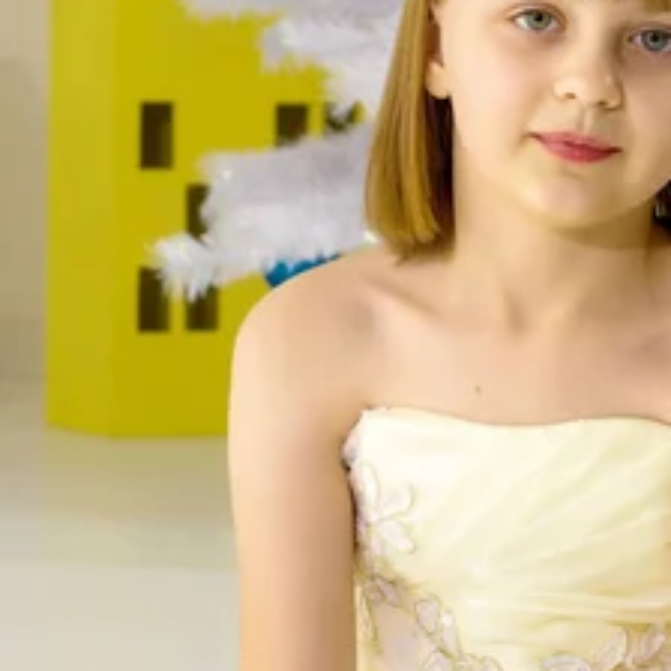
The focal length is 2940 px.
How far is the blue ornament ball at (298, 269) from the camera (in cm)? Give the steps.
Edges: (268, 288), (332, 258)
Real span ≈ 8.7 cm
Span in the image = √((332 - 268)² + (288 - 258)²) = 71 px
Depth = focal length · real span / span in the image = 2940 · 8.7 / 71 = 360.3 cm
